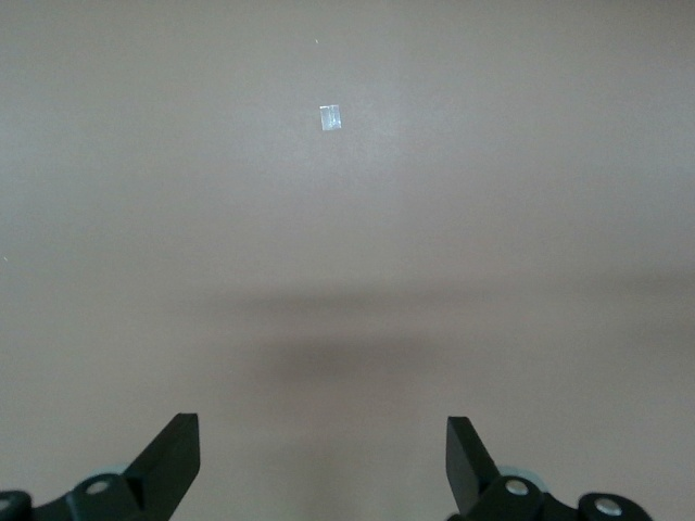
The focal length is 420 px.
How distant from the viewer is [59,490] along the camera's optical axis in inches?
24.81

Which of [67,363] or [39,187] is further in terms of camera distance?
[67,363]

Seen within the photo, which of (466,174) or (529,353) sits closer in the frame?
(466,174)

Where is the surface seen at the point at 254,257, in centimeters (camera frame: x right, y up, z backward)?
(-12.9, 1.0, -56.7)

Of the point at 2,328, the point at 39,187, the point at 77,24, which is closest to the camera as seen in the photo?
the point at 77,24

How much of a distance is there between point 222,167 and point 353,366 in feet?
1.06

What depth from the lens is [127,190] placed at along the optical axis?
0.55 metres

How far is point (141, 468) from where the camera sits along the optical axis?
11.6 cm

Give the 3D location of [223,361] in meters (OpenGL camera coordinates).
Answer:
(-0.181, -0.137, -0.595)

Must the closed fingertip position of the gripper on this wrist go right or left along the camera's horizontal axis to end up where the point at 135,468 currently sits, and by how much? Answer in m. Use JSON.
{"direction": "left", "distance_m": 0.049}

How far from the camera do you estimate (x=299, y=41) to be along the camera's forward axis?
20.20 inches

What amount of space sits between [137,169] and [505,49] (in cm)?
49.1

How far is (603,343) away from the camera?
1.944 ft

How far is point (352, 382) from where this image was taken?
0.60 metres

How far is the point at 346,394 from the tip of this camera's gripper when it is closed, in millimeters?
458

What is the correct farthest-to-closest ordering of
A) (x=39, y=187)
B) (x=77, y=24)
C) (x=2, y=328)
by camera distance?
(x=2, y=328)
(x=39, y=187)
(x=77, y=24)

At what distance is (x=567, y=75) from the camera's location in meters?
0.52

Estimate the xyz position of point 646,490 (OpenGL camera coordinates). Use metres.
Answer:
(0.451, -0.343, -0.638)

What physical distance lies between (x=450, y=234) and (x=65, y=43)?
0.54 meters

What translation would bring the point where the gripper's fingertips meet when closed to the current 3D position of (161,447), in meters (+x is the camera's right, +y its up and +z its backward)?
(-0.047, 0.007, 0.039)

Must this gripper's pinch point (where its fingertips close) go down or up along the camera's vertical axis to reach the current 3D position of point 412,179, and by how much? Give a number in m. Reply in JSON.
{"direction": "up", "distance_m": 0.174}

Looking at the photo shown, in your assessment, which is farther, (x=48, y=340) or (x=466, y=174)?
(x=48, y=340)

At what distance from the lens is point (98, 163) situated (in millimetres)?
542

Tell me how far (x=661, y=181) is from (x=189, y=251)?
634mm

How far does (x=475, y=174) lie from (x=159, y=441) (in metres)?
0.50

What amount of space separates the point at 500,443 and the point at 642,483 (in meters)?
0.23

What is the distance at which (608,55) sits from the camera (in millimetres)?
518
